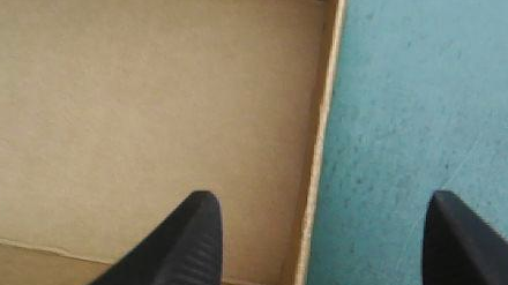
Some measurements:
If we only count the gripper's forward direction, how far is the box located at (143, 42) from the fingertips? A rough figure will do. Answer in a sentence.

Only counting the approach direction, the box is forward of the fingertip plane by 24 cm.

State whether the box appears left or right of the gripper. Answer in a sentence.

Horizontally, the box is offset from the gripper to the left.

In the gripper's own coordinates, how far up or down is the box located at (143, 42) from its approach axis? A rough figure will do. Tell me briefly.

Move 3 cm down.

